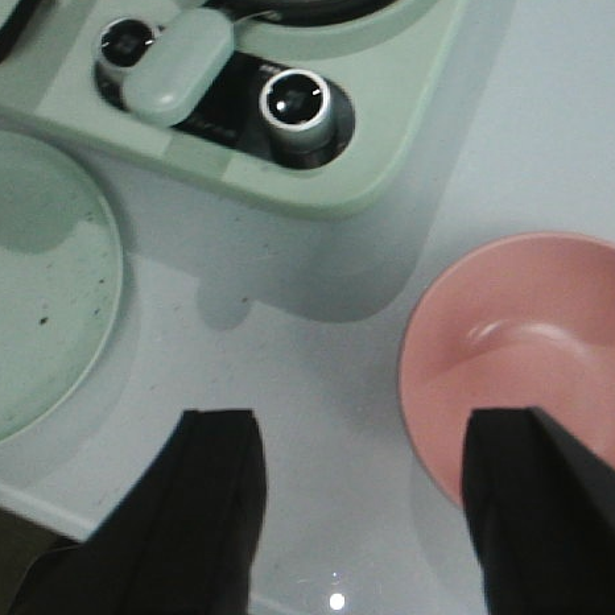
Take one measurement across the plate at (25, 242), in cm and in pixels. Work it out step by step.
Real size ≈ 16.0 cm
Edge pixels: (26, 137), (26, 426)
Size in pixels = 426 - 137 = 289 px
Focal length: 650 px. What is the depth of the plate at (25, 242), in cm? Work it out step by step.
Depth = focal length * real size / size in pixels = 650 * 16.0 / 289 = 36.0 cm
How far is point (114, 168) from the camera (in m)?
0.38
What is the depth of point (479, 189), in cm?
36.3
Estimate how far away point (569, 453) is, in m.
0.09
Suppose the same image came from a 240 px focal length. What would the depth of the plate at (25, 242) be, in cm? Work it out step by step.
Depth = focal length * real size / size in pixels = 240 * 16.0 / 289 = 13.3 cm
